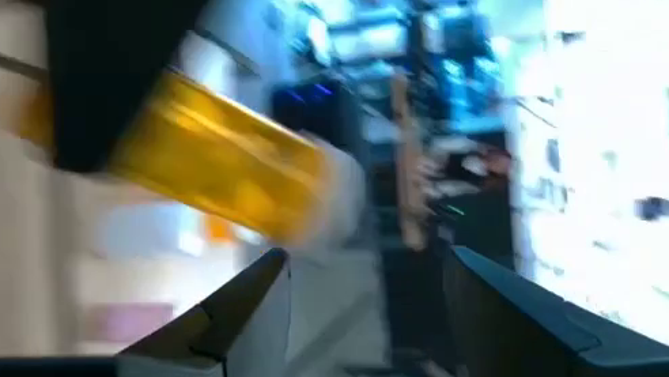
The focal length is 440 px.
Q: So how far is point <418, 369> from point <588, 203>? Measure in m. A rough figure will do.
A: 2.1 m.
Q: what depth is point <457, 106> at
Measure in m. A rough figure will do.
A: 3.8 m.
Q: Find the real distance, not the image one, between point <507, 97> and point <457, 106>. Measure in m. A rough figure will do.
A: 0.6 m.
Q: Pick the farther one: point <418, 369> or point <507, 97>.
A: Point <507, 97>.
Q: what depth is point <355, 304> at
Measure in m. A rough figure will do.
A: 3.8 m.
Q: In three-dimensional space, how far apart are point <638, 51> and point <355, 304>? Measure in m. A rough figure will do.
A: 3.3 m.
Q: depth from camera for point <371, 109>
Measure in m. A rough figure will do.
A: 3.6 m.
